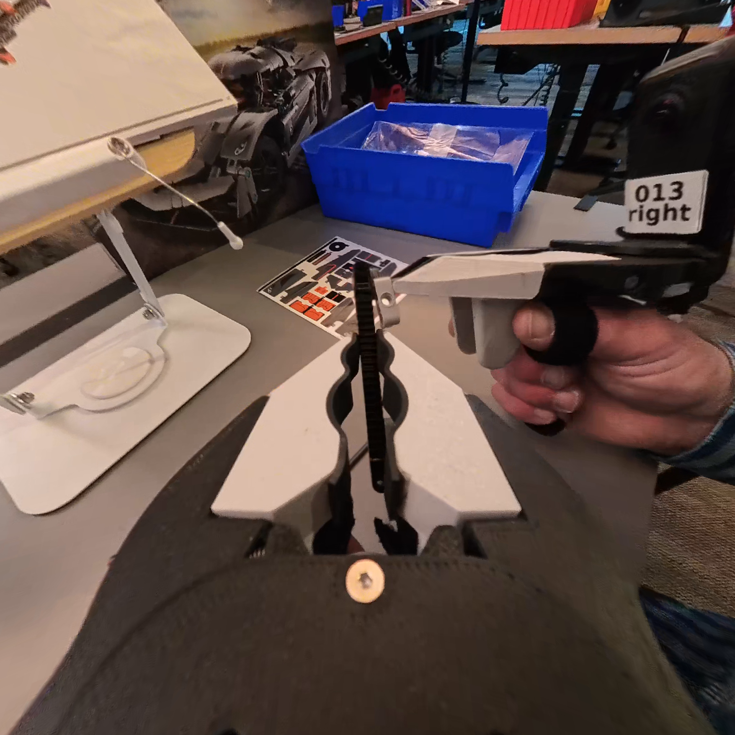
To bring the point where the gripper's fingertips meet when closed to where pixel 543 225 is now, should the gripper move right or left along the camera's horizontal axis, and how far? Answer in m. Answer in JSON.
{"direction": "right", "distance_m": 0.246}

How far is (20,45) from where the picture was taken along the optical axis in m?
0.192

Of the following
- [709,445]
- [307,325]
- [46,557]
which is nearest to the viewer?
[709,445]

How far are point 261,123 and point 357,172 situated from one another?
143 millimetres

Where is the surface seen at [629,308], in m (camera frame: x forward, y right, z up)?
(0.149, 0.127, 0.029)

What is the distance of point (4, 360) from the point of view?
344mm

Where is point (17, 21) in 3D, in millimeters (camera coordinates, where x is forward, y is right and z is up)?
(193, -219, 217)

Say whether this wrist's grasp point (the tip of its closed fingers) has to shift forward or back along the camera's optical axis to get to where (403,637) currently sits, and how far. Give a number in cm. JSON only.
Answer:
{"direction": "back", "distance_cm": 10.8}

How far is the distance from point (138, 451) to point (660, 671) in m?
0.321

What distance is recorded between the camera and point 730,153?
140 millimetres

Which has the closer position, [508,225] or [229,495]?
[229,495]

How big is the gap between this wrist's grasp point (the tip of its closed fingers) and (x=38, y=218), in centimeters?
22.0

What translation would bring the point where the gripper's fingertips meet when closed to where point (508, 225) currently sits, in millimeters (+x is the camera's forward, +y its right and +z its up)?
(216, 168, 153)

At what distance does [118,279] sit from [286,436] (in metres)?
0.499

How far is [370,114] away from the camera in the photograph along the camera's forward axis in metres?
0.522

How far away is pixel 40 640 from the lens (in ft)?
0.613

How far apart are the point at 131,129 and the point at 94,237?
215 mm

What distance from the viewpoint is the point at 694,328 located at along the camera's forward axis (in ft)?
3.877

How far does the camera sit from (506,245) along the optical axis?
40.7 centimetres

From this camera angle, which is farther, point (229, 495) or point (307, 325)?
point (307, 325)

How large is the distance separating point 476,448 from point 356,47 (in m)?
3.075

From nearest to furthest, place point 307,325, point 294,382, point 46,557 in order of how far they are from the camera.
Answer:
point 294,382, point 46,557, point 307,325

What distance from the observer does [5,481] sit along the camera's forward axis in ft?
0.816

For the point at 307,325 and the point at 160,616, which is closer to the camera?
the point at 160,616

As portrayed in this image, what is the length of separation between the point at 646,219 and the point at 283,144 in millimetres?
449

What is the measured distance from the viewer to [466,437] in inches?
3.15

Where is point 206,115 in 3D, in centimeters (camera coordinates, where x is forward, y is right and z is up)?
(24.8, -12.9, 20.3)
